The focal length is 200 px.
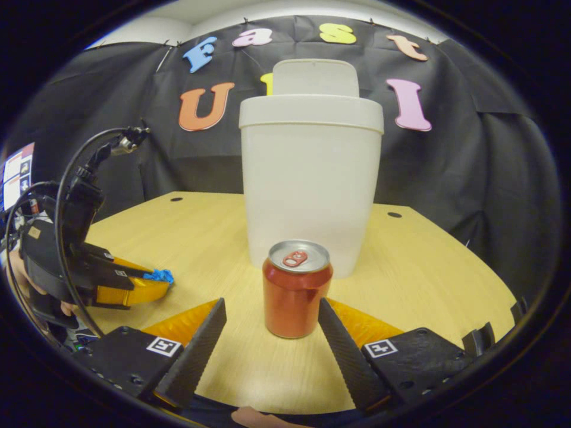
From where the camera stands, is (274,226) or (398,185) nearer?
(274,226)

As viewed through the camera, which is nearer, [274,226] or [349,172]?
[349,172]

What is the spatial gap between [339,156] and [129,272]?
342mm

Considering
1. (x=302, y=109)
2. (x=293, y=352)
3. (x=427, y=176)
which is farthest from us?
(x=427, y=176)

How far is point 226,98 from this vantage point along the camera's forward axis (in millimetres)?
703

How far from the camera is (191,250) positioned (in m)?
0.350

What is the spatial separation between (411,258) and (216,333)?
397 mm

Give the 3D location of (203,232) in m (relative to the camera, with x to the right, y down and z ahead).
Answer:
(-0.199, 0.051, 0.431)

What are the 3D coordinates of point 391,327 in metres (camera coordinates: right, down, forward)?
(0.068, 0.080, 0.085)

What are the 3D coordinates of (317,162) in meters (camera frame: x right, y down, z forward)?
(0.041, -0.074, 0.230)

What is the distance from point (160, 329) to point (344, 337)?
0.368ft

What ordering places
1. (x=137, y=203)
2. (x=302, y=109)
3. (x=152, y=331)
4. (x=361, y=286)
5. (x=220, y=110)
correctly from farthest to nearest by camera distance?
1. (x=137, y=203)
2. (x=220, y=110)
3. (x=361, y=286)
4. (x=302, y=109)
5. (x=152, y=331)

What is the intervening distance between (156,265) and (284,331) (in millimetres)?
271

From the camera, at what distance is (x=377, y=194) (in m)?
0.723

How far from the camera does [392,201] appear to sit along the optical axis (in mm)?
715

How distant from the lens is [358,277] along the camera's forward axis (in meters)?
0.294

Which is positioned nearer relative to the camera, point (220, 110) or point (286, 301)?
point (286, 301)

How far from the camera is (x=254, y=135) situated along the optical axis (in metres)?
0.233

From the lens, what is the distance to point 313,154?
8.93 inches

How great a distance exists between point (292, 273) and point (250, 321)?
4.62 inches

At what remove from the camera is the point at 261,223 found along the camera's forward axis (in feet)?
0.934

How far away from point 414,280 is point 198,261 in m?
0.402

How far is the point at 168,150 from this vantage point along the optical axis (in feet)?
2.690
